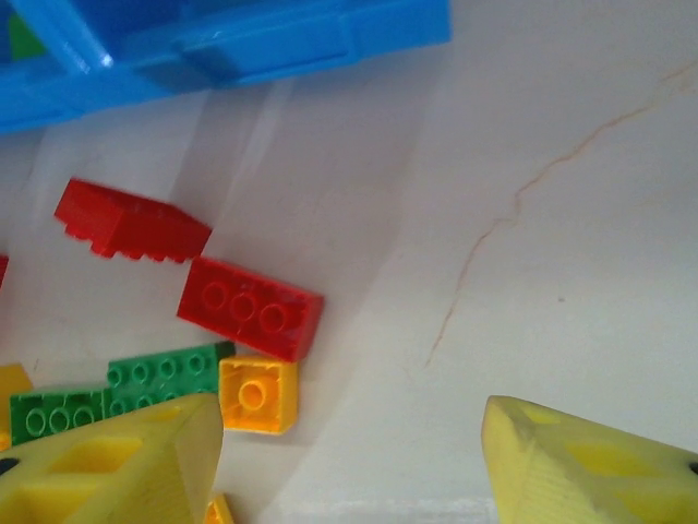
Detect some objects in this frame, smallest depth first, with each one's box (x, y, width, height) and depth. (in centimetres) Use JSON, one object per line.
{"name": "red toy brick", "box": [55, 178, 157, 85], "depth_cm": 17.0}
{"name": "blue plastic bin", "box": [0, 0, 450, 132], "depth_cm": 17.9}
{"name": "red toy brick", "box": [177, 257, 147, 105], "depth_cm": 19.9}
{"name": "yellow toy brick", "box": [219, 357, 79, 77], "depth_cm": 20.0}
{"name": "green toy brick", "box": [107, 342, 127, 74], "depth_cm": 20.6}
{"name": "green toy brick", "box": [8, 14, 39, 47], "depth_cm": 22.3}
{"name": "green toy brick", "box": [10, 386, 100, 59], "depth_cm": 22.8}

